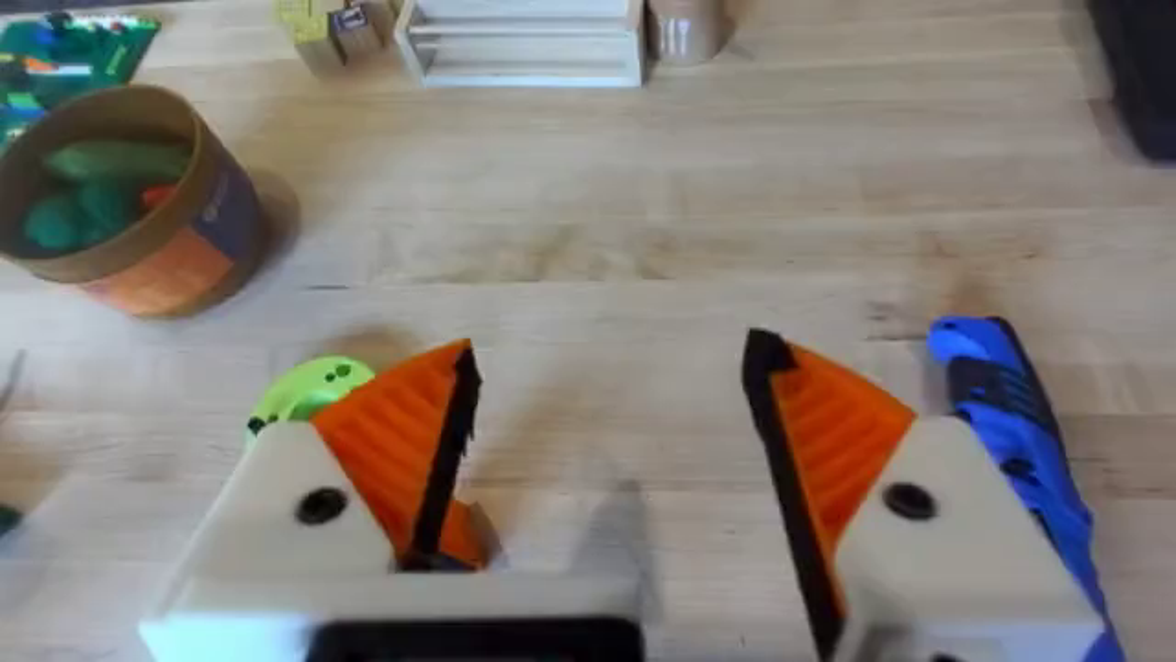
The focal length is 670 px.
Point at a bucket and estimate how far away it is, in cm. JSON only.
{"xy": [177, 260], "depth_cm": 42.2}
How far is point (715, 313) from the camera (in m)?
0.43
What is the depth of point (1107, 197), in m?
0.44
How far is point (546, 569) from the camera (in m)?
0.38
